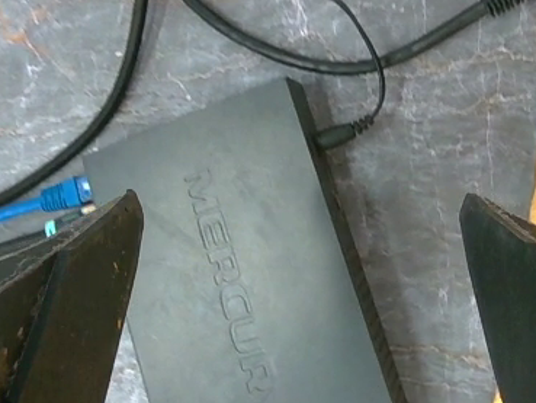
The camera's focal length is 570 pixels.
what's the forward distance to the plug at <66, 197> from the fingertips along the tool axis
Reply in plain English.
About 6.6 centimetres, forward only.
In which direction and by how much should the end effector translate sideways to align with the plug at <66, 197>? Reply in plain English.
Looks like 10.9 centimetres to the left.
